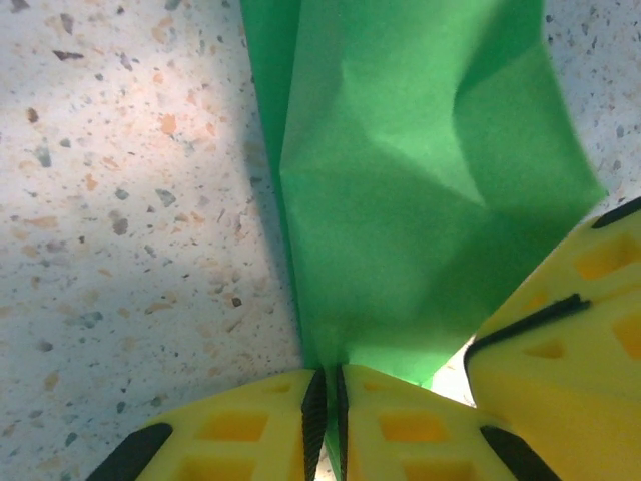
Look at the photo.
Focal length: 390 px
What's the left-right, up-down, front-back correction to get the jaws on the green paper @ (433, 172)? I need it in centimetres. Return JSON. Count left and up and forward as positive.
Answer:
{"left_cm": -2.5, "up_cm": 4.5, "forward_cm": 2.4}
